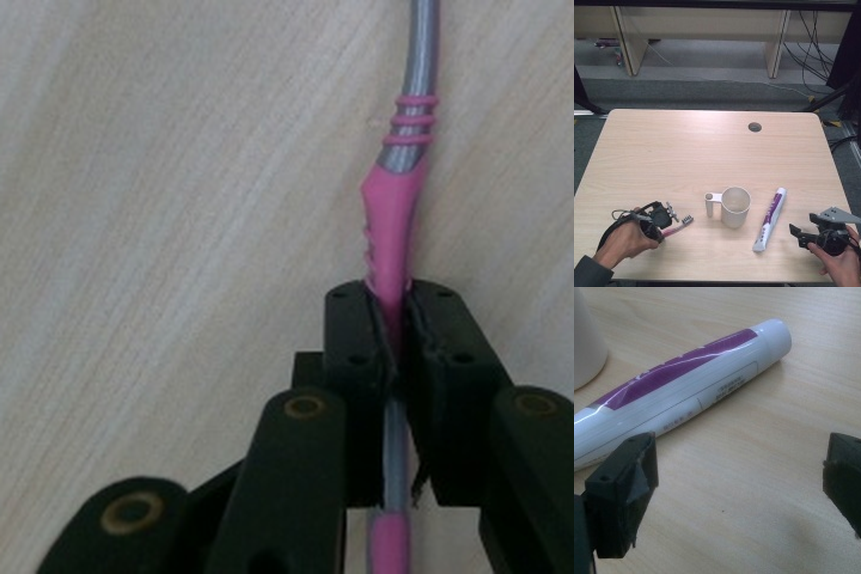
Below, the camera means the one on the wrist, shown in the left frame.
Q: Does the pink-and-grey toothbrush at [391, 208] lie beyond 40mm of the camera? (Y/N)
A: Y
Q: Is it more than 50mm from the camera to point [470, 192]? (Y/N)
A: Y
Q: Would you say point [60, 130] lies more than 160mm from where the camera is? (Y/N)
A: N
